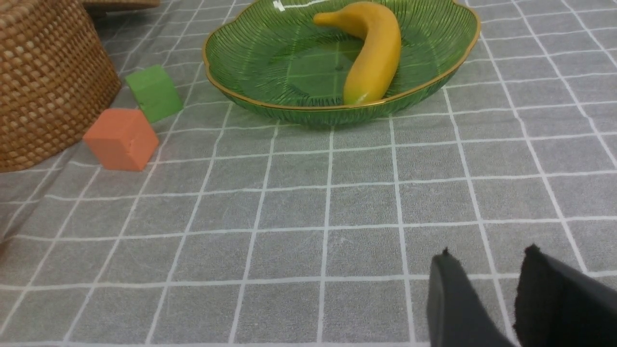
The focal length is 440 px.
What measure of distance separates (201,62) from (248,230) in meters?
0.262

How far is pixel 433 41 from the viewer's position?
435mm

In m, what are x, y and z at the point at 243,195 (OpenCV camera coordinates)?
(-0.055, 0.010, 0.323)

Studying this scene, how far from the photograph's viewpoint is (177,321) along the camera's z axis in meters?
0.255

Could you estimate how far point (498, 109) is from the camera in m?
0.354

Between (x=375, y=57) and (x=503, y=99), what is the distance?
11.1 cm

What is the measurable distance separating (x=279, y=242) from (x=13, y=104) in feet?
0.822

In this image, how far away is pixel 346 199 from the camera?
1.003 ft

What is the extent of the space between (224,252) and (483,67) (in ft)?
0.932

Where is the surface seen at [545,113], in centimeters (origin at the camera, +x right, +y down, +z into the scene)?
(17.8, -5.4, 34.3)

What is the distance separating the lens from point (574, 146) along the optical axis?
312 mm

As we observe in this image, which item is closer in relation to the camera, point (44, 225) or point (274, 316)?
point (274, 316)

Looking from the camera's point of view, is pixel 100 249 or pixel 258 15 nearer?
pixel 100 249

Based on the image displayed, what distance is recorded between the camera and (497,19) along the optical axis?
0.463 meters

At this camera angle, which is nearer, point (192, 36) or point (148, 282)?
point (148, 282)

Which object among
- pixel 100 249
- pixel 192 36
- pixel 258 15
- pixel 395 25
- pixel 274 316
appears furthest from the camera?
pixel 192 36

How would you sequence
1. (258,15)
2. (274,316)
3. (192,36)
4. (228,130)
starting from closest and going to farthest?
(274,316) < (228,130) < (258,15) < (192,36)

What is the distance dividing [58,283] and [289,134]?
0.198 meters

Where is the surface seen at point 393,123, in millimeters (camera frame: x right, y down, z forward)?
(62, -48, 360)

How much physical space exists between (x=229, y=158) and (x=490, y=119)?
8.29 inches

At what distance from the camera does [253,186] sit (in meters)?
0.328

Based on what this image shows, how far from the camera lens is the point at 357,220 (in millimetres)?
290

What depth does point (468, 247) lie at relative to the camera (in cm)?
26.2
